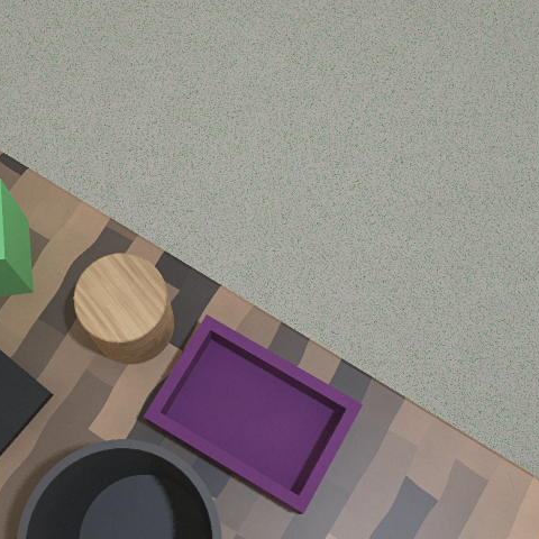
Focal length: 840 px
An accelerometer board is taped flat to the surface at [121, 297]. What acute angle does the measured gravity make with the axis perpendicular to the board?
0°.

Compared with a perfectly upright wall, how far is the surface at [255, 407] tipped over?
90°.

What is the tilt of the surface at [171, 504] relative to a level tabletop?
0°.

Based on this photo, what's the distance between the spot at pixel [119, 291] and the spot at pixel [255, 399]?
10 cm.

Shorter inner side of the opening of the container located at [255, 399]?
5 cm.

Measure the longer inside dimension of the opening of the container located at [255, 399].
9 cm.

